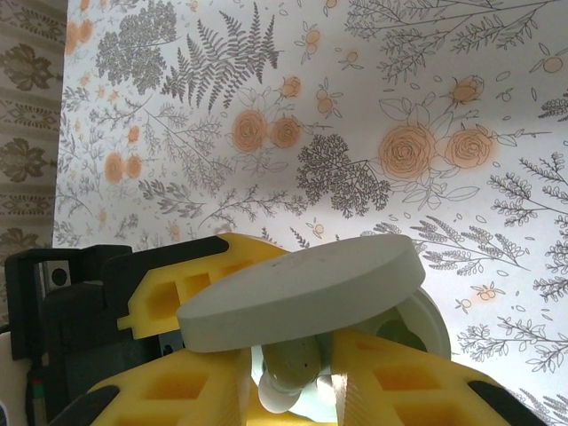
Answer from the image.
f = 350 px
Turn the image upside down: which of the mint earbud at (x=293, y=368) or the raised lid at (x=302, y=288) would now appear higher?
the mint earbud
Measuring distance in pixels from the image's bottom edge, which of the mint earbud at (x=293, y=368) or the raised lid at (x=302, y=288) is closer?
the mint earbud
